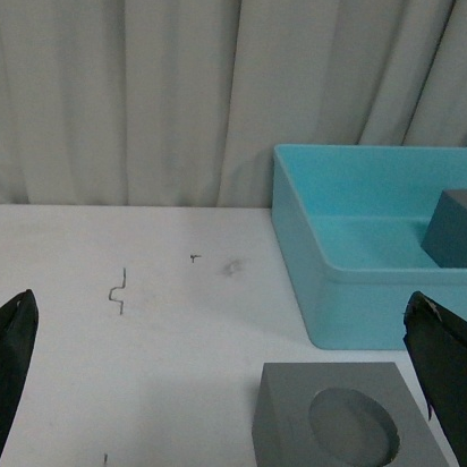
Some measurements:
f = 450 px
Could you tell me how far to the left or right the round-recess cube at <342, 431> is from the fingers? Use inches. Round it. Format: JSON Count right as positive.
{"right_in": 4}
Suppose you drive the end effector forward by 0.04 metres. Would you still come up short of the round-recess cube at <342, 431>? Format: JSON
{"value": true}
